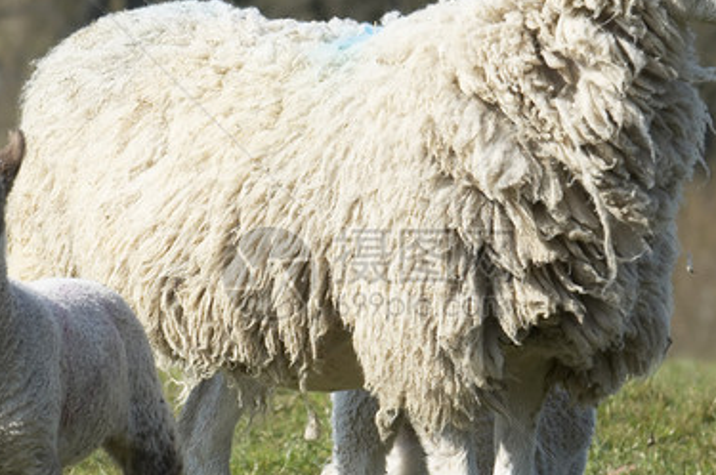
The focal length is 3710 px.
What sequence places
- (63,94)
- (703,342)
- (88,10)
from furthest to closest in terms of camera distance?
(88,10) → (703,342) → (63,94)

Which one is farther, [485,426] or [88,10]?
[88,10]

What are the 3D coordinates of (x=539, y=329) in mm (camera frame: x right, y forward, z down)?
(501, 10239, 253)

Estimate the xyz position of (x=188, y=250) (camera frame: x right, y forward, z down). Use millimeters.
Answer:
(-518, 11299, 41)

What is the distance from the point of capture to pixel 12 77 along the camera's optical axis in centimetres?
4851

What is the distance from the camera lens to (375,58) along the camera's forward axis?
1119 centimetres

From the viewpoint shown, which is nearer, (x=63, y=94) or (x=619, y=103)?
(x=619, y=103)

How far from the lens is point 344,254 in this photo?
34.9 feet

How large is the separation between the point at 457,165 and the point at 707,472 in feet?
18.1

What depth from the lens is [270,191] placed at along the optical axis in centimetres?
1105

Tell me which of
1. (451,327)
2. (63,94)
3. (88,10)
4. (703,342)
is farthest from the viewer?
(88,10)

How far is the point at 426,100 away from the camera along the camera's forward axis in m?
10.6

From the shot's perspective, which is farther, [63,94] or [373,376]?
[63,94]

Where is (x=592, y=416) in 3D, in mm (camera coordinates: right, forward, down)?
(738, 11633, 564)

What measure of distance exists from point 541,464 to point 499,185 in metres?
1.64

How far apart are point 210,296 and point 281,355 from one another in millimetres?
280

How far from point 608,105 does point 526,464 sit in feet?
3.65

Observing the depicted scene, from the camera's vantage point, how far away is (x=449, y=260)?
1013 centimetres

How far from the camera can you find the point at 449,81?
10.6m

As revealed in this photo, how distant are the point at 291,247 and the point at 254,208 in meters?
0.24

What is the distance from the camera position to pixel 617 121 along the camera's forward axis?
10.1 m

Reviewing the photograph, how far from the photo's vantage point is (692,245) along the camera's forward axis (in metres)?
35.0

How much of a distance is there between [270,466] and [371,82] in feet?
15.8
